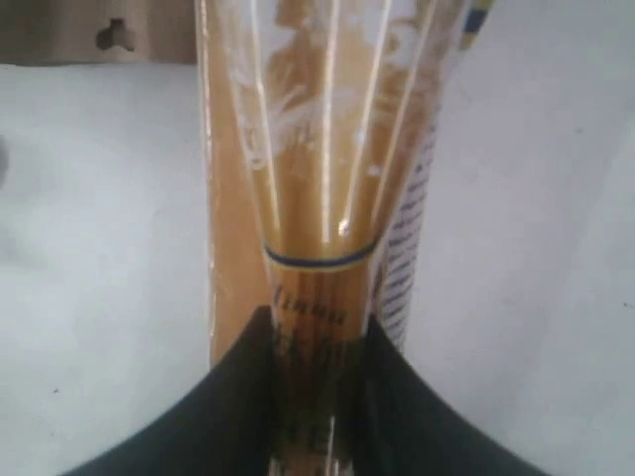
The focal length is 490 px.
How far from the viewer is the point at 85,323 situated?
21.6 cm

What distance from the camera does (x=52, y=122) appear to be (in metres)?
0.19

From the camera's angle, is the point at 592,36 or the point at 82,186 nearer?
the point at 592,36

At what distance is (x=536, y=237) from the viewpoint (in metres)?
0.18

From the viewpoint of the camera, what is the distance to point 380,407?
3.14 inches

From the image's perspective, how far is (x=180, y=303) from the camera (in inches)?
8.12

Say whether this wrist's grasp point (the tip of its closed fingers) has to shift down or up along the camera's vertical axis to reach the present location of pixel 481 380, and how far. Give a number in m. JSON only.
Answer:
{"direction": "down", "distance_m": 0.033}

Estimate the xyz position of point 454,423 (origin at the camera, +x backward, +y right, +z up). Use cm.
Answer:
(-7.4, 2.1, -3.1)

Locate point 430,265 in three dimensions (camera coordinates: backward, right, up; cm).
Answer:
(-18.6, 4.3, -1.8)

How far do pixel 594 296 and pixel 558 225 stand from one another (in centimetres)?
3.0

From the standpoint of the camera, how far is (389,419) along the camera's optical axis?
0.245 ft

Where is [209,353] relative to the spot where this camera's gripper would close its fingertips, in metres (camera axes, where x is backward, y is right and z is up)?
(-0.089, -0.045, -0.026)

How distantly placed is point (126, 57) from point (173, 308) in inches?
4.12

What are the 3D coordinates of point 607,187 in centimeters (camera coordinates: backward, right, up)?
(-16.9, 10.0, 1.0)

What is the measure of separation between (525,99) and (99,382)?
0.693ft

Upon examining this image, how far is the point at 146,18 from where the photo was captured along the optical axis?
149mm

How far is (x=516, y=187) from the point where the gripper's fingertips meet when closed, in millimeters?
99

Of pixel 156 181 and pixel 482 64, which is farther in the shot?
pixel 156 181

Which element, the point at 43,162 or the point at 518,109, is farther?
the point at 43,162

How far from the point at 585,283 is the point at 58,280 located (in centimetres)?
21.1

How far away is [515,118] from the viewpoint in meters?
0.17

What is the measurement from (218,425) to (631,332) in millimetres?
171

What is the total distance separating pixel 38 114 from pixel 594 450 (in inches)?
10.05

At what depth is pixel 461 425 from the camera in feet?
0.24

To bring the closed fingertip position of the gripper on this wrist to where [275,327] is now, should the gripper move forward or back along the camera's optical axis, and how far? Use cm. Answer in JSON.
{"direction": "back", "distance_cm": 3.0}
